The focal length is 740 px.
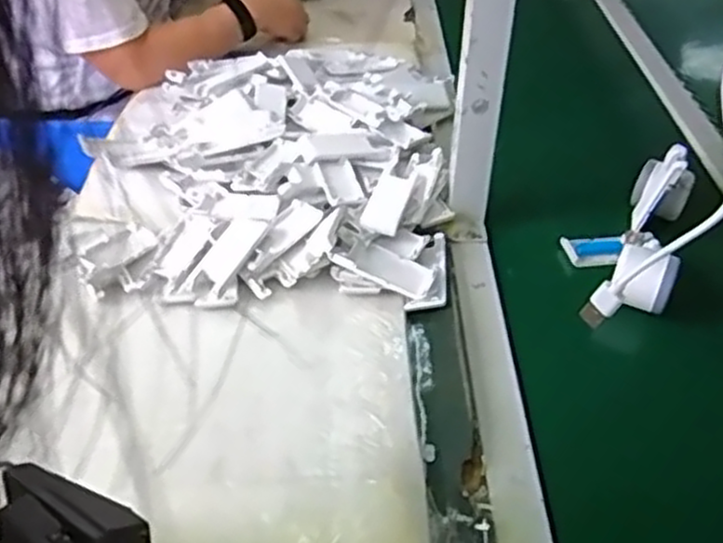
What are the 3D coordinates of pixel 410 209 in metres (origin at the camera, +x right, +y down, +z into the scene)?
(0.052, -0.065, 0.777)

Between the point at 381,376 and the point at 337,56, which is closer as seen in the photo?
the point at 381,376

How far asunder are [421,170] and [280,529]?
431 millimetres

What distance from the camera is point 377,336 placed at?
0.680 m

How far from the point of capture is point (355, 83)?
3.299 feet

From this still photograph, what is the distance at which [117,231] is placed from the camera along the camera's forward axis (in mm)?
779

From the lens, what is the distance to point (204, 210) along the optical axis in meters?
0.787

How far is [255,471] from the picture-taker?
1.828ft

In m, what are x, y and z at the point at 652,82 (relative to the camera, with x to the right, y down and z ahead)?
(0.452, -0.294, 1.135)

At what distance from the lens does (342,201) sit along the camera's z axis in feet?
2.554

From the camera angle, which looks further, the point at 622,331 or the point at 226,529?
the point at 622,331

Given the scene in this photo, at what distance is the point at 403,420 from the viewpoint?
23.80 inches

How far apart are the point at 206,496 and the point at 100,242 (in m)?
0.336

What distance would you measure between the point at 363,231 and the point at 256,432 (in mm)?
238

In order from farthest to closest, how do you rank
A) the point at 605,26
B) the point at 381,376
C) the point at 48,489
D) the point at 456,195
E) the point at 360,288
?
the point at 605,26 → the point at 456,195 → the point at 360,288 → the point at 381,376 → the point at 48,489

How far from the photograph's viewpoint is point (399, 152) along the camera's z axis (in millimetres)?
845

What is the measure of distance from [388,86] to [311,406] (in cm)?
52.1

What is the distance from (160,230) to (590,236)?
45.7cm

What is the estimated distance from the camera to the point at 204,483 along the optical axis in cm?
55.1

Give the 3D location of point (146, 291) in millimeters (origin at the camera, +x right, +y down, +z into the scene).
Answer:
(-202, 19, 702)

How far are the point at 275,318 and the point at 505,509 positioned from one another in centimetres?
27.3

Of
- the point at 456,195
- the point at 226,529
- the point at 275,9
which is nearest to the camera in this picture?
the point at 226,529

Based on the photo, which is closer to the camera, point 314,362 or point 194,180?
point 314,362
